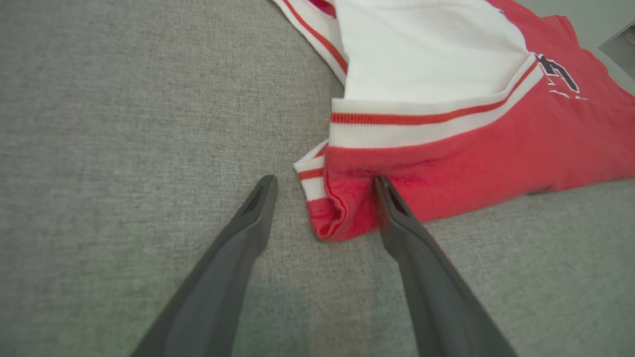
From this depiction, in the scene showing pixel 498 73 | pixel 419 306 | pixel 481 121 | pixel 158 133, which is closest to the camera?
pixel 419 306

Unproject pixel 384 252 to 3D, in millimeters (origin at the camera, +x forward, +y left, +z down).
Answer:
(94, -26, 32)

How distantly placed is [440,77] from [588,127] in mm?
136

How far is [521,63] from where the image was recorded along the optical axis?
146 mm

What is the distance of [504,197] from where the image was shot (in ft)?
0.387

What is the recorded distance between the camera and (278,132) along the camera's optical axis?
10.3cm

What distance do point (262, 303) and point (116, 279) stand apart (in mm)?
44

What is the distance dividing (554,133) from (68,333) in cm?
24.2

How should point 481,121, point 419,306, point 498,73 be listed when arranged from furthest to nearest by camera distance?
point 498,73, point 481,121, point 419,306

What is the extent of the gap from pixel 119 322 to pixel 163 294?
0.52 inches

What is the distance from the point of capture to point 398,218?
0.265ft

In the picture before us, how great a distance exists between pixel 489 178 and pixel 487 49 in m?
0.088

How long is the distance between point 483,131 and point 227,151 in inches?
4.82

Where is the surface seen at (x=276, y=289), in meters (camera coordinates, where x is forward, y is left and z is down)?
(0.080, 0.014, 0.040)

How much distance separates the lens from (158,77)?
0.099m

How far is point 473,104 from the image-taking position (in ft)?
0.371

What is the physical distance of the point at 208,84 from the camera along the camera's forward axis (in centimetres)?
10.3

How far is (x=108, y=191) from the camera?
0.078m

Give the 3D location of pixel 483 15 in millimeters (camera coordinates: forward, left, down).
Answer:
(149, -106, -100)

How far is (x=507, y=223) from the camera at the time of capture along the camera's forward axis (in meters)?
0.116

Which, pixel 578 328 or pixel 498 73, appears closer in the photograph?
pixel 578 328

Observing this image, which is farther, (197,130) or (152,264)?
(197,130)
